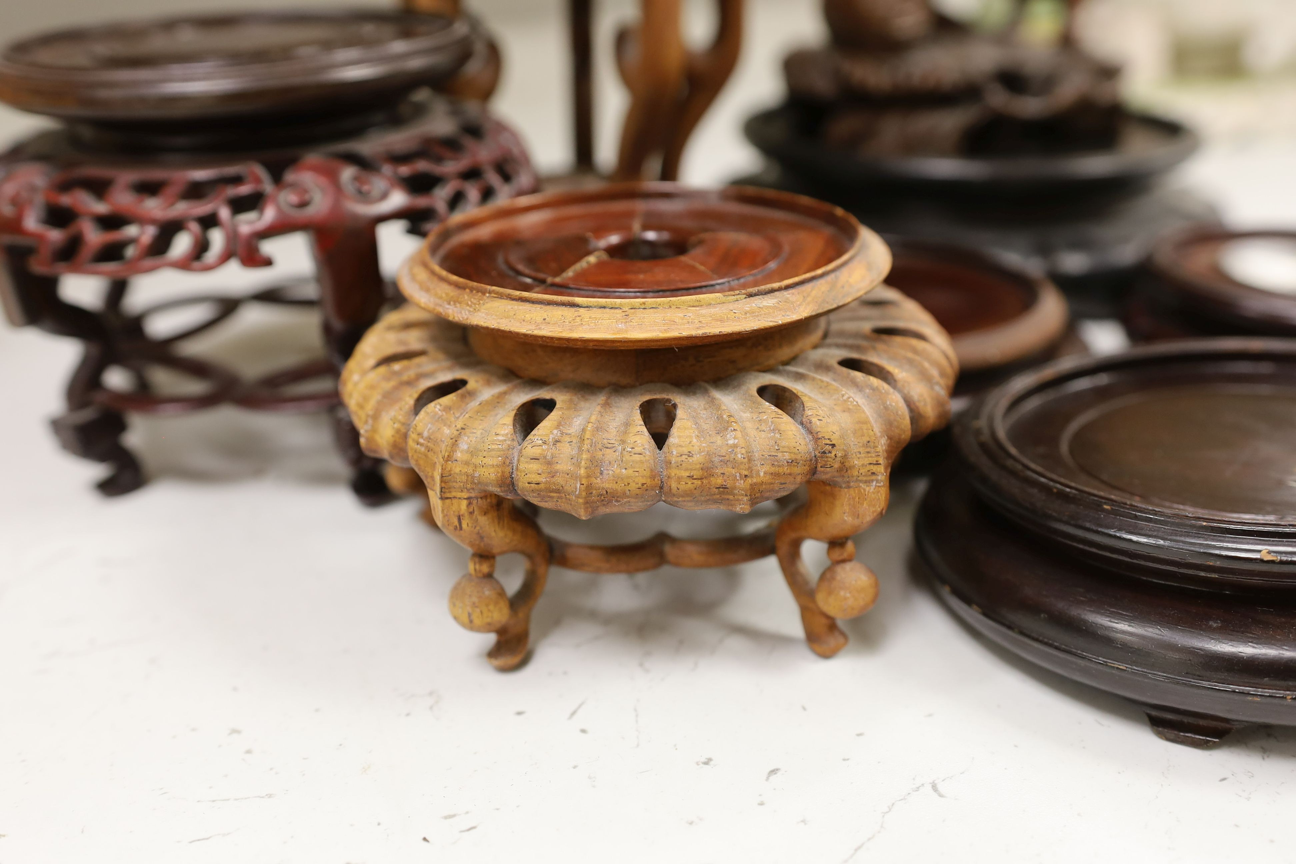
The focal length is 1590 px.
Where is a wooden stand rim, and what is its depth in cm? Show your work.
Pixel: (647, 311)
Edge pixels: (406, 295), (888, 268)
Size in pixels = sqrt((888 - 406)**2 + (295 - 268)**2) = 483 px
True size ~ 10.1 cm
Distance = focal length * true size / size in pixels = 1590 * 10.1 / 483 = 33.2 cm
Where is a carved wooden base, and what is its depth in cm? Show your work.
Pixel: (653, 454)
Edge pixels: (368, 448), (944, 417)
Size in pixels = sqrt((944 - 368)**2 + (448 - 417)**2) = 577 px
True size ~ 12.4 cm
Distance = focal length * true size / size in pixels = 1590 * 12.4 / 577 = 34.2 cm
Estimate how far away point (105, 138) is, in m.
0.41
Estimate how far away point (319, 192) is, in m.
0.39
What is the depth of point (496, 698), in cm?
36.1
